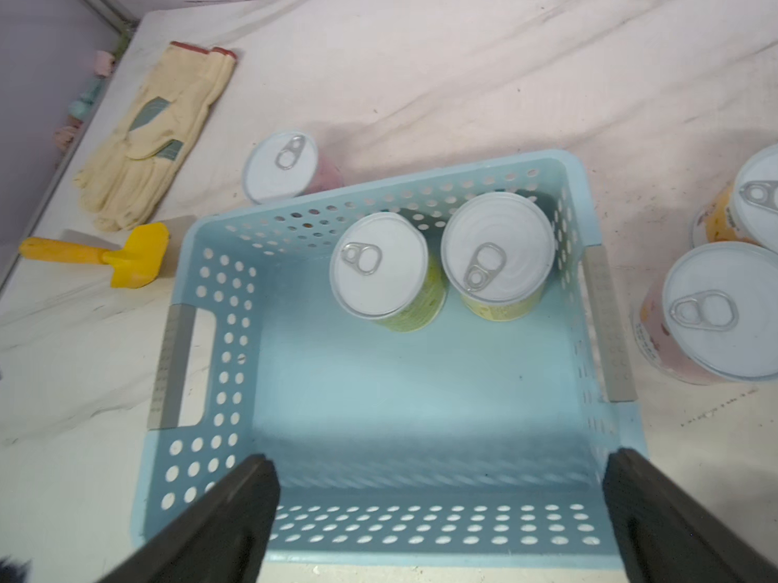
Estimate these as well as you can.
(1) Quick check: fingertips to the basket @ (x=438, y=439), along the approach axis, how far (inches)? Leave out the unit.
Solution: 4.8
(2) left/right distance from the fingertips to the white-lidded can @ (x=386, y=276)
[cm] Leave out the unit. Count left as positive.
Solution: 3.8
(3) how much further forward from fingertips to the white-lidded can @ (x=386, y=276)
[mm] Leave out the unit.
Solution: 159
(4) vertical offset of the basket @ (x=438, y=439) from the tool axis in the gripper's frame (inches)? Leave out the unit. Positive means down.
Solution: 5.4
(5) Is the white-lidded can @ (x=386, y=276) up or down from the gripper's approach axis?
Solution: down
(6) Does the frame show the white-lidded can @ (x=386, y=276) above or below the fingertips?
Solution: above
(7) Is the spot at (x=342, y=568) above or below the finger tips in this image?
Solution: below
